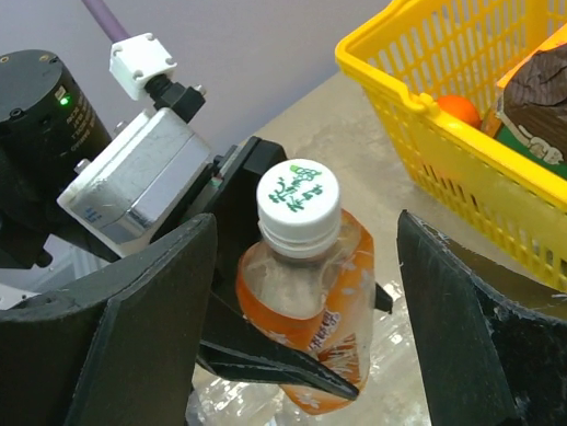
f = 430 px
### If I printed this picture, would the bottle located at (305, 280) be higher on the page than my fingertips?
No.

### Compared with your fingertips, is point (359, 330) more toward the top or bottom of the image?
Point (359, 330) is closer to the bottom edge than the fingertips.

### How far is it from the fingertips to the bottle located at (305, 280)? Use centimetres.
3.3 centimetres from the fingertips.

